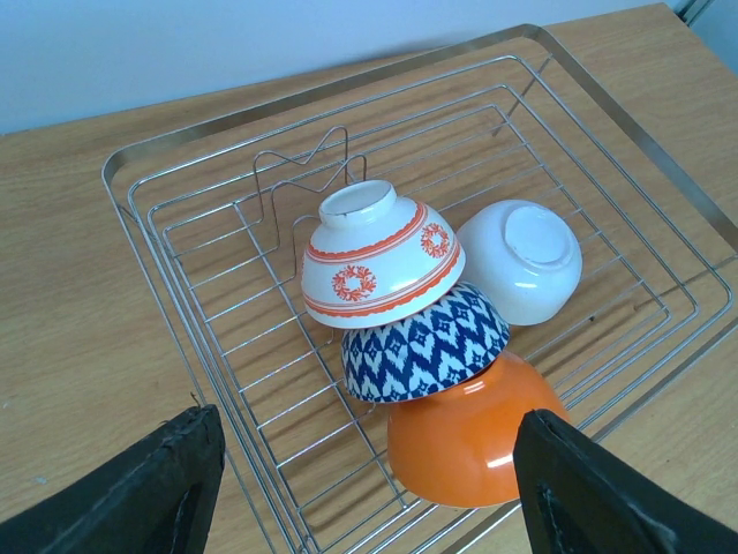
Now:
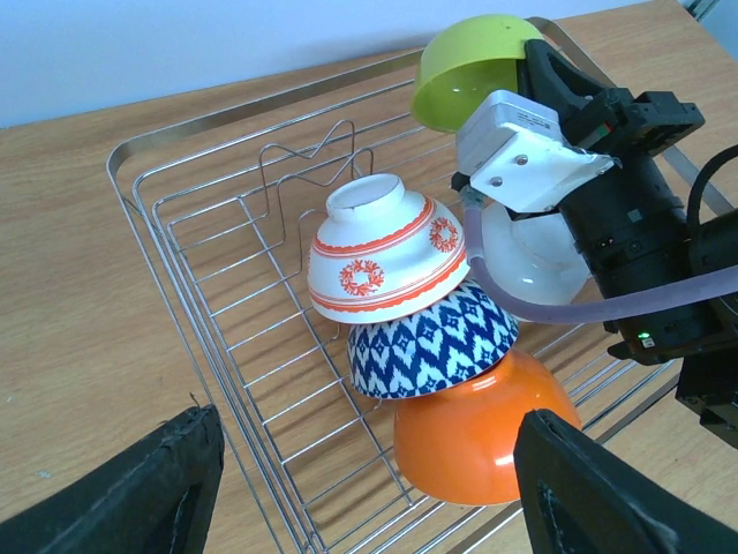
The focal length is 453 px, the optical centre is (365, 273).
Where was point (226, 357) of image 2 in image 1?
[221, 362]
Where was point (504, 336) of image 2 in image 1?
[495, 340]
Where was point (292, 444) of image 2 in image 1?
[287, 448]
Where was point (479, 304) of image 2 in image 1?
[470, 308]
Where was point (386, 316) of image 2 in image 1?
[379, 321]
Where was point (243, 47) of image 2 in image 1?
[238, 55]
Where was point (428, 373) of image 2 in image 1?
[420, 377]
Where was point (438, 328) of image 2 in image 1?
[430, 332]
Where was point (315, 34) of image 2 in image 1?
[309, 41]
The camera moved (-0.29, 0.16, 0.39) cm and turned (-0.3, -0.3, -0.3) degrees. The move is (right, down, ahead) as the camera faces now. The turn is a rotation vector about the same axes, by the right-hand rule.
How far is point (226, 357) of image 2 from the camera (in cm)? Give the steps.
Same point in image 1: (221, 362)
Lens distortion: small
Corrected for the turn = (221, 362) rotated by (0.3, 0.3, 0.3) degrees = (223, 359)
Shift in x = 223 - 226 = -3 px, too small to triangulate
Depth ≈ 35.3 cm
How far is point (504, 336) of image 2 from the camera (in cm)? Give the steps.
Same point in image 1: (495, 340)
Lens distortion: small
Corrected for the turn = (495, 340) rotated by (0.3, 0.3, 0.3) degrees = (497, 338)
Shift in x = 497 - 504 = -7 px, too small to triangulate
Depth ≈ 26.6 cm
